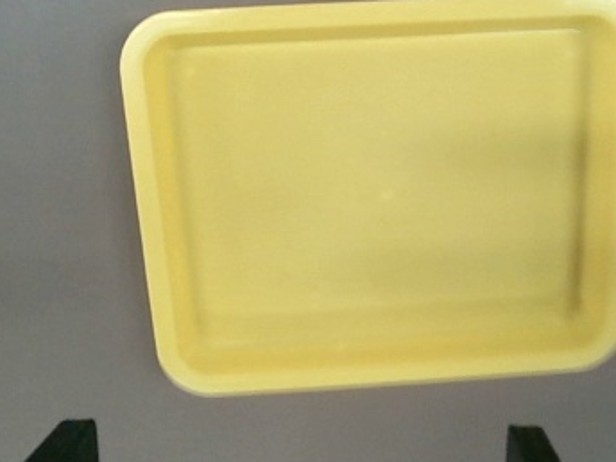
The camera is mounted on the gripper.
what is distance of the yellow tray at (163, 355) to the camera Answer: Around 0.498 m
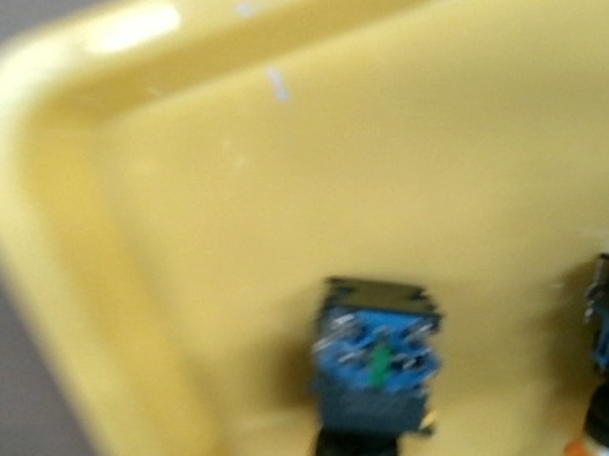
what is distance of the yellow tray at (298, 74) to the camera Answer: Around 0.184 m
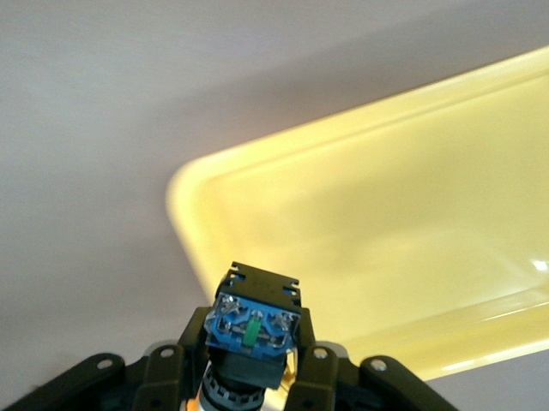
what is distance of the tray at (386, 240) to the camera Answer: Around 0.287 m
